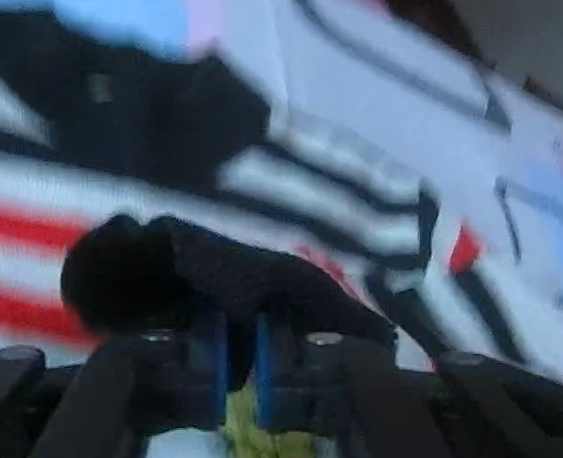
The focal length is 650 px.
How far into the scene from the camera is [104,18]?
323 millimetres

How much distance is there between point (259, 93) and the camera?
1.124 feet

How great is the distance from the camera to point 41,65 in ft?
0.867

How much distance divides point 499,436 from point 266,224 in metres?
0.224

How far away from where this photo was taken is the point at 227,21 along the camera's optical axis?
0.394 meters

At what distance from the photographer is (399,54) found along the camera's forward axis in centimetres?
52.9

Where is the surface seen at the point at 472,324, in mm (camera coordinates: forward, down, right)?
(339, 53, 103)

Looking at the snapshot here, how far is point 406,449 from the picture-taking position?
7.3 cm

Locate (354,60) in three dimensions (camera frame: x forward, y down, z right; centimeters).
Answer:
(46.7, -12.3, 5.4)

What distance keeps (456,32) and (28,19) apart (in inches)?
127.81

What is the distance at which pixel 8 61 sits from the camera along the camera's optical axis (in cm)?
25.3

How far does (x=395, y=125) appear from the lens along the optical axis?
443mm

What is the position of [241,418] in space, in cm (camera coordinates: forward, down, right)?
(22.0, 6.6, -1.3)

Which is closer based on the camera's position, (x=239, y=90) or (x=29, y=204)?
(x=29, y=204)

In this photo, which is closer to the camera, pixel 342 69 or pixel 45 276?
pixel 45 276

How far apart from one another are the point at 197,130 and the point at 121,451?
241 mm

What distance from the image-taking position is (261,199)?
30.3 cm

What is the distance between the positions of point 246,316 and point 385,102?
355 mm

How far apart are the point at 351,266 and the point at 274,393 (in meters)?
0.213

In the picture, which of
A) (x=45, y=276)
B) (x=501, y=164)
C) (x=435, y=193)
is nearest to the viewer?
(x=45, y=276)

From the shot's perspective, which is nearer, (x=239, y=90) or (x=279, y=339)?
(x=279, y=339)

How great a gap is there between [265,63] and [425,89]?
0.591ft

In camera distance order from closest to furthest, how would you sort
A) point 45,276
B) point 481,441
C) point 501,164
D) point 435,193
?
point 481,441 < point 45,276 < point 435,193 < point 501,164
